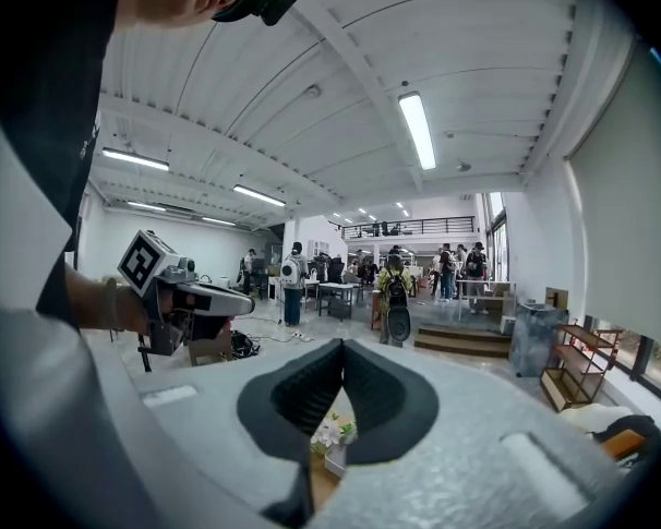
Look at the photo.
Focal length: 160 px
Question: Checking: how far is point (316, 232) from my camera right now? A rough figure will do.
Answer: 5.4 m from the camera.

Question: Report the depth value at point (261, 217). A rough figure will do.
Answer: It's 5.5 m away.

Question: In terms of distance to the camera, which is greater: point (480, 168) or point (247, 182)?
Answer: Point (247, 182) is the more distant one.

Question: What distance separates point (480, 168) from point (316, 232)? A rough figure will do.
Answer: Just about 4.6 m.

Question: Give the 3D distance separating point (247, 182) and point (240, 335). A rough figure will do.
Answer: Roughly 3.2 m.

Question: camera to point (249, 192) distance pls
A rough figure will do.
Answer: 3.1 m from the camera.

Question: Distance, point (261, 217) to point (249, 192)? A rough figure will do.
Answer: About 2.5 m.

Question: closer one? point (416, 146) / point (240, 335)
Answer: The nearer one is point (416, 146).

